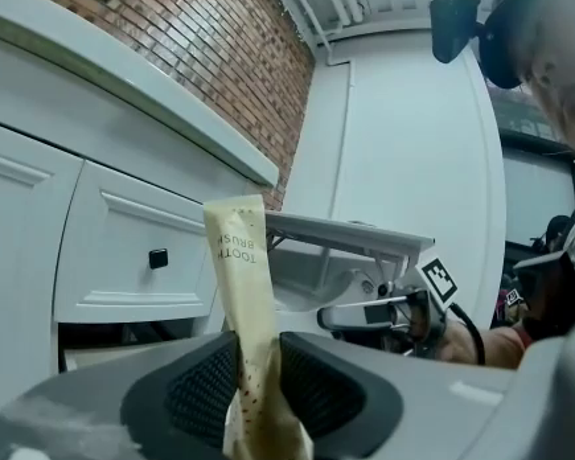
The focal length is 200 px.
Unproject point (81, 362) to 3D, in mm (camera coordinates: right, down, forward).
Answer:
(-334, 233, 188)

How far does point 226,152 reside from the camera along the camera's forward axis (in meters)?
0.33

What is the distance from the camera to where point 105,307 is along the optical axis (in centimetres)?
20.7

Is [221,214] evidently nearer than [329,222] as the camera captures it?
Yes

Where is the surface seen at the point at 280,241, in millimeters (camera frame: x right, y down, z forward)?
(-39, 69, 1223)

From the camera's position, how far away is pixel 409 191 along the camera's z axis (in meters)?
1.12

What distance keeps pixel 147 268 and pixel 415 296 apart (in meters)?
0.39

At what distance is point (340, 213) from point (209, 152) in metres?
1.03

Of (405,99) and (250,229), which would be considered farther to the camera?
(405,99)

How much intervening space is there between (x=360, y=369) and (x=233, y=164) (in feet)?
1.26

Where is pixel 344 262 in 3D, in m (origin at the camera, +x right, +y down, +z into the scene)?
(0.331, 0.186, 1.158)

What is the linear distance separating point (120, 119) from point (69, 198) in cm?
12.7

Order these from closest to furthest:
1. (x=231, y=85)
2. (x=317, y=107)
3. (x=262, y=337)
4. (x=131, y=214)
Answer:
(x=262, y=337), (x=131, y=214), (x=231, y=85), (x=317, y=107)

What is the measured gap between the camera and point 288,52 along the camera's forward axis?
1224mm

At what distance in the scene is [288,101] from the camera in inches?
51.15

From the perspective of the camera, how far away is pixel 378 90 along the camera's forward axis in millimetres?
1323

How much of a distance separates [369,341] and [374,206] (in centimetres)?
106.4

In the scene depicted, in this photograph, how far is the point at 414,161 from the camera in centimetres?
113.9

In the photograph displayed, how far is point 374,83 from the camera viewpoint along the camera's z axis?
4.417 ft

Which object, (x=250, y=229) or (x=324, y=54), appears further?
(x=324, y=54)

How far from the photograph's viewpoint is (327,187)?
4.346ft

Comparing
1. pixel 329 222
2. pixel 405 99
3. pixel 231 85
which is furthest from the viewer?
pixel 405 99

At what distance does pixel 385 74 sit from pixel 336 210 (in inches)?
48.19
